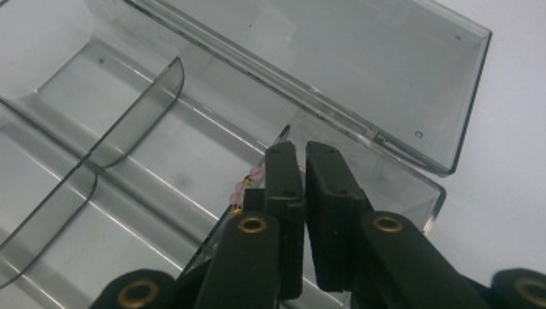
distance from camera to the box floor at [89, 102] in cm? The camera is 16.5 cm from the box floor at [89, 102].
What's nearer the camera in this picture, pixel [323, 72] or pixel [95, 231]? That would be pixel [95, 231].
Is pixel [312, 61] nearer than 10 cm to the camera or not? nope
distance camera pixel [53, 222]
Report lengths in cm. About 13.6 cm.
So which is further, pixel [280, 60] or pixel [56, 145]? It's pixel [280, 60].
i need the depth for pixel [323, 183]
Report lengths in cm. Approximately 7.0 cm.
